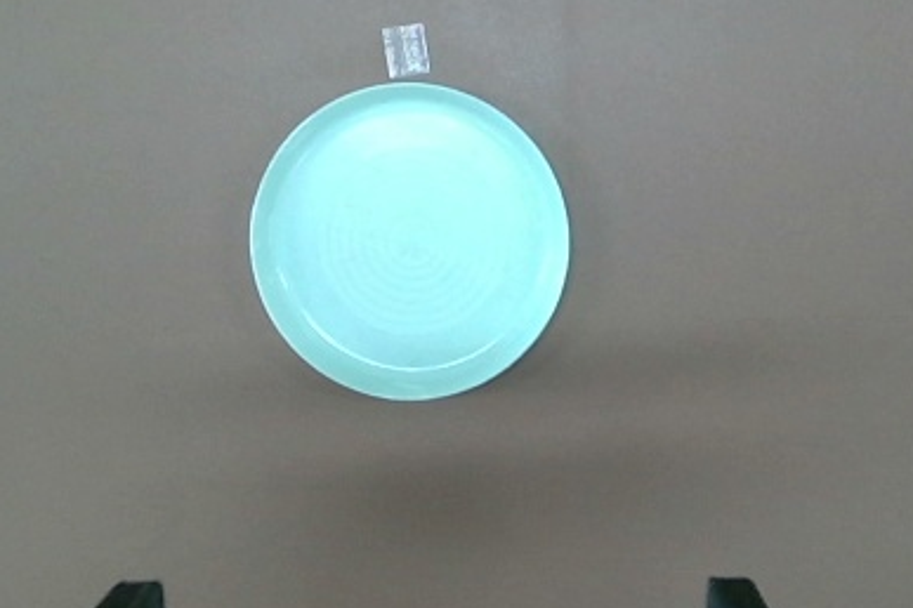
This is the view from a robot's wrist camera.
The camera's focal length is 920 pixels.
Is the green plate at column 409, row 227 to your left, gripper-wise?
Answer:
yes
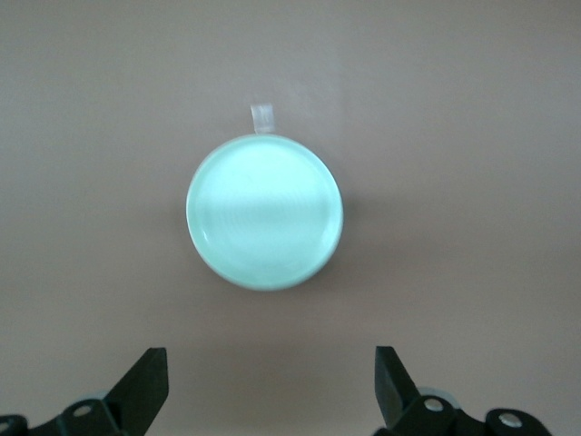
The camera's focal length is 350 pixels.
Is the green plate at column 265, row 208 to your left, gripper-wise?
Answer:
yes
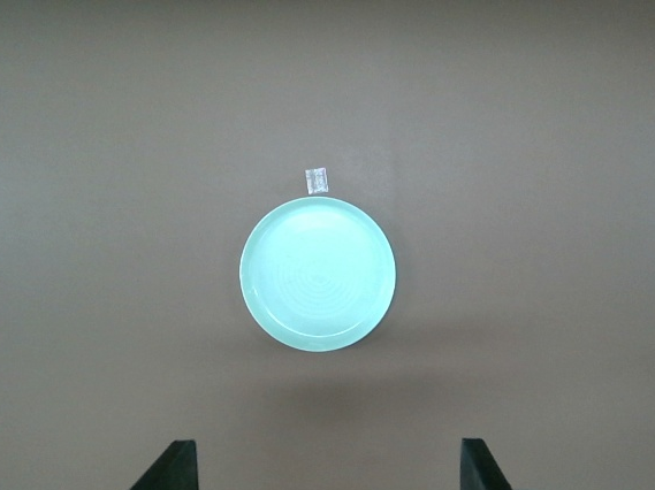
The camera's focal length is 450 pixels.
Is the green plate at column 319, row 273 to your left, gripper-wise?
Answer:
yes
